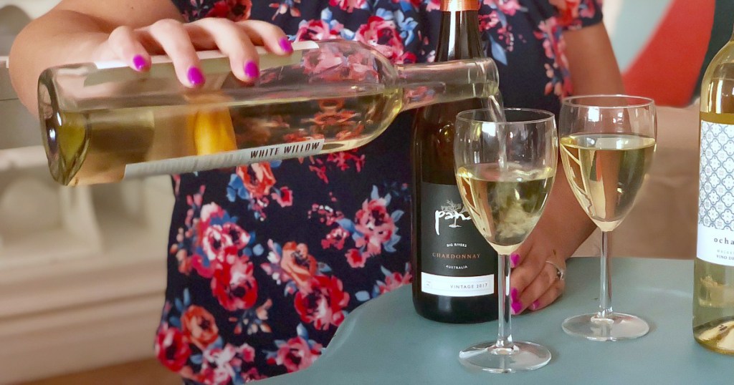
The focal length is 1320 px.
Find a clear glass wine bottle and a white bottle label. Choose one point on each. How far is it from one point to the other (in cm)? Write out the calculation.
Clear glass wine bottle: pixel (233, 110), depth ≈ 87.4 cm
White bottle label: pixel (223, 158), depth ≈ 85.4 cm
Gap across the image ≈ 3.3 cm
Depth gap = 87.4 - 85.4 = 2.0 cm
Total distance = √(gap across the image² + depth gap²) = √(3.3² + 2.0²) = 3.9 cm
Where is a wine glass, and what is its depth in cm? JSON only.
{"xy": [504, 207], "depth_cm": 85.3}
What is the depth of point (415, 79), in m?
0.94
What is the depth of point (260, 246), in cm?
111.7
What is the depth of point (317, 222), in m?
1.09
